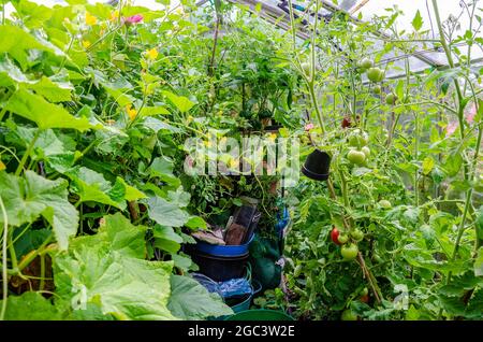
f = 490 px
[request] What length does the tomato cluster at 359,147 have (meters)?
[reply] 0.12
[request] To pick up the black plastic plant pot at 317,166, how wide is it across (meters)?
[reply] 0.11
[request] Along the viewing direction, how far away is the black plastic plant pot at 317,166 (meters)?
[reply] 1.73
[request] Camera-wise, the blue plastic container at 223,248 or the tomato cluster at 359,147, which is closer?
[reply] tomato cluster
